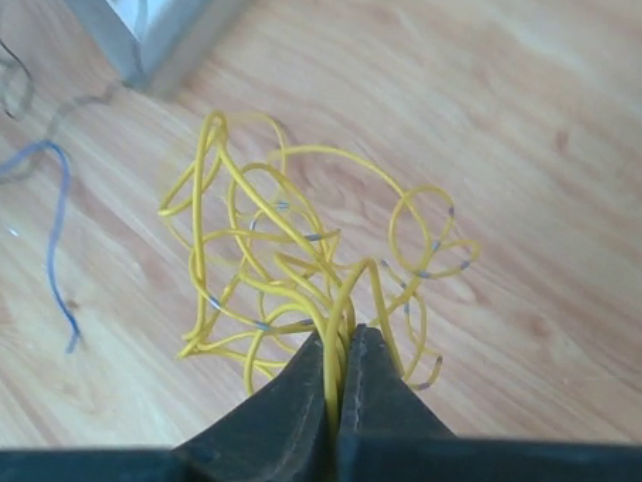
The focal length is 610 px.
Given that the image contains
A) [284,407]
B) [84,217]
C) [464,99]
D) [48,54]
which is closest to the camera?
[284,407]

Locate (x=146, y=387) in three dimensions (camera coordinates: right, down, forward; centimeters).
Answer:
(-10.3, 8.8, 36.5)

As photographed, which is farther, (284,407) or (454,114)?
(454,114)

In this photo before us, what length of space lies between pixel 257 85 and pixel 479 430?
0.216m

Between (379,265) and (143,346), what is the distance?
159 millimetres

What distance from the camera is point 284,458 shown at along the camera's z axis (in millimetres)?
72

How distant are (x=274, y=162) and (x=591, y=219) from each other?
166 mm

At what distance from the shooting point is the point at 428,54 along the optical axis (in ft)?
0.978

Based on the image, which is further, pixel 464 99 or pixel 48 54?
pixel 48 54

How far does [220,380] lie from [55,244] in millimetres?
157

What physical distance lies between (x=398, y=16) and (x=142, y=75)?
14.8 cm

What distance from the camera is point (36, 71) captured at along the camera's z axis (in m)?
0.434

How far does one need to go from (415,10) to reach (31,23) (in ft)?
0.934

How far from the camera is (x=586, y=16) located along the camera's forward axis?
26.4cm

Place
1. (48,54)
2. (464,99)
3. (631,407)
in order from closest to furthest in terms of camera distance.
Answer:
(631,407) → (464,99) → (48,54)

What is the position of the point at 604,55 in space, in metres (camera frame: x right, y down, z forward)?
(0.123, -0.080, 0.259)

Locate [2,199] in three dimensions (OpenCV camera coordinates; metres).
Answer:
(-0.221, -0.029, 0.441)

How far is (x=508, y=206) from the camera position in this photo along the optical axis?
27.3 centimetres

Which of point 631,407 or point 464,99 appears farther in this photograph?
point 464,99

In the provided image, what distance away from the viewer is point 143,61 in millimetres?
353

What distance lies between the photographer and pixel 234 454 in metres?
0.074

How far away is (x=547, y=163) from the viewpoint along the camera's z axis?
0.874 feet

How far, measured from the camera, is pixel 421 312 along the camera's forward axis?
28.7 centimetres
